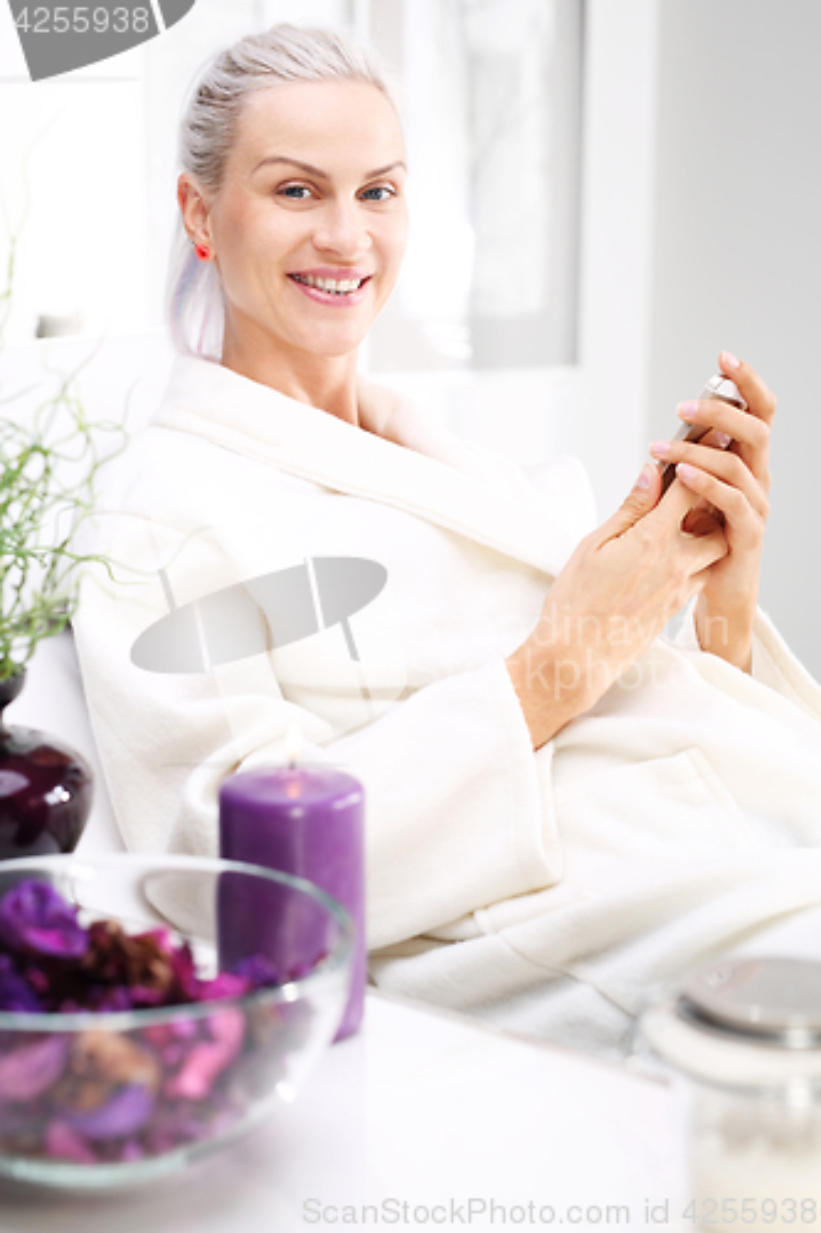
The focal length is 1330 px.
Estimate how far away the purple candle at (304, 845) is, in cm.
68.9
